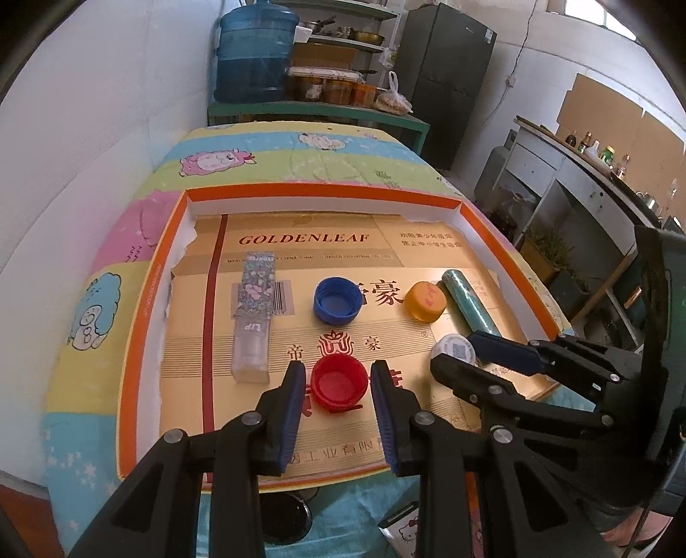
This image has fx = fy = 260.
<question>How much distance separates the camera from the cartoon-print quilt seen at (279, 159) (m)? A rough figure will do.</question>
<answer>0.34 metres</answer>
<question>How much distance separates the camera from the orange cap seen at (425, 301) (m)? A rough figure will do.</question>
<answer>0.18 metres</answer>
<question>How much distance separates the camera from the blue cap seen at (338, 299) (m)? A rough figure will do.</question>
<answer>0.17 metres</answer>
<question>How much distance separates the camera from the red cap seen at (339, 382) (m)? A rough figure will do.</question>
<answer>0.14 metres</answer>
<question>How much distance separates the camera from the orange-rimmed tray seen at (142, 301) (m)? A rough figure will do.</question>
<answer>0.12 metres</answer>
<question>Tell me the distance between the orange cap seen at (425, 301) and the cartoon-print quilt seen at (279, 159). I need it in m. A rough figure will do.</question>
<answer>0.30 metres</answer>
<question>What's the blue cap seen at (338, 299)'s width (m)? A rough figure will do.</question>
<answer>0.03 metres</answer>
<question>The orange cap seen at (425, 301): how wide (m)? A rough figure will do.</question>
<answer>0.03 metres</answer>
